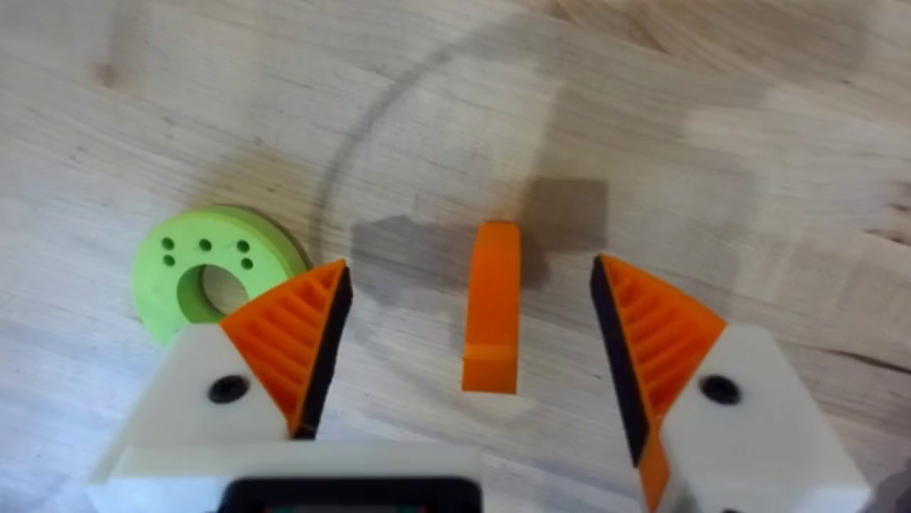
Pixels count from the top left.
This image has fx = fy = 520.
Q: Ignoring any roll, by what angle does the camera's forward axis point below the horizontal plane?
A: 71°
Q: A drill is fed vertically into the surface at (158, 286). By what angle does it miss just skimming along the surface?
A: 89°
